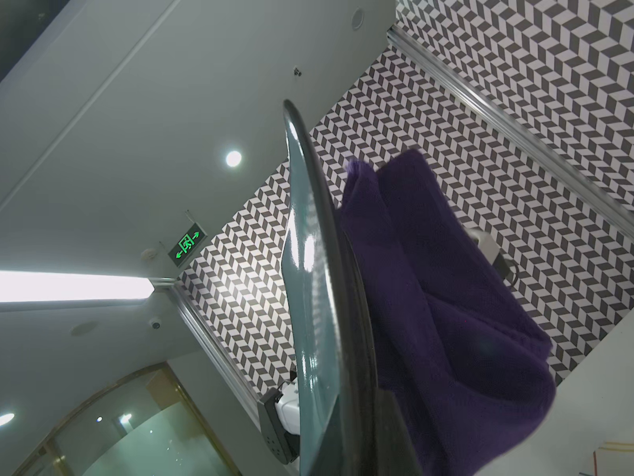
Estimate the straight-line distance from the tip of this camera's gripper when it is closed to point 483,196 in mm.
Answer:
730

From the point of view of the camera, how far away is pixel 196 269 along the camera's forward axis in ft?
2.870

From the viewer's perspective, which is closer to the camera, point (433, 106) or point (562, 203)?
point (562, 203)

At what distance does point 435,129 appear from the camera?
0.723 meters

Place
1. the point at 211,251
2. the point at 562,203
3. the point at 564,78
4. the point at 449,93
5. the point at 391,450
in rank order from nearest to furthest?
the point at 391,450 → the point at 564,78 → the point at 562,203 → the point at 449,93 → the point at 211,251

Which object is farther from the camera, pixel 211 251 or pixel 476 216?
pixel 211 251

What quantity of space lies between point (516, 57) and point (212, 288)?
940mm

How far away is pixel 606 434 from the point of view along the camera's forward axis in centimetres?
37.5

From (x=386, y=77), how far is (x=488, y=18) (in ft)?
0.980

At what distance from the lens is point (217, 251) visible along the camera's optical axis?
859mm

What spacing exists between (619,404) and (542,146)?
529 millimetres

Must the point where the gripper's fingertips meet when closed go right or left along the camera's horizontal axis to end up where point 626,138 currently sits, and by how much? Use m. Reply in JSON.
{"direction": "right", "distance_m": 0.574}

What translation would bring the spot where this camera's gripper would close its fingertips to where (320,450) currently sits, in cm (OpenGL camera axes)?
(-0.9, 0.6, 3.1)

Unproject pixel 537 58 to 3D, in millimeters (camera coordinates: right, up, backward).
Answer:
(433, 328, -491)

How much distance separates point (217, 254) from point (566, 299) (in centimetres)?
94.8

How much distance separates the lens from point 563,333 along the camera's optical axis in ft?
1.870

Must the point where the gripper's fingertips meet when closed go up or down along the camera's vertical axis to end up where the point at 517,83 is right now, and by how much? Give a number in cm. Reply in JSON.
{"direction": "up", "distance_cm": 37.7}

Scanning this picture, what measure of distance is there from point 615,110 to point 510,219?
26.8 centimetres

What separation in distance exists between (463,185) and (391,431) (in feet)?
2.444

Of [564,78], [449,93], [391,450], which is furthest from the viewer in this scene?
[449,93]

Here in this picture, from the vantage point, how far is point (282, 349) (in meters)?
0.751

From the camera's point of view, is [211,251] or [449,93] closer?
[449,93]

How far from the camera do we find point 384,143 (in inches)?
29.86

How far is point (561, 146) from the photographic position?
0.583 metres

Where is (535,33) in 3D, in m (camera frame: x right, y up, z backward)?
(0.404, 0.352, -0.463)

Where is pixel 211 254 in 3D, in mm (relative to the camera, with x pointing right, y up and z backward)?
(-324, -49, -865)

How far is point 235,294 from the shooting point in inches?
32.31
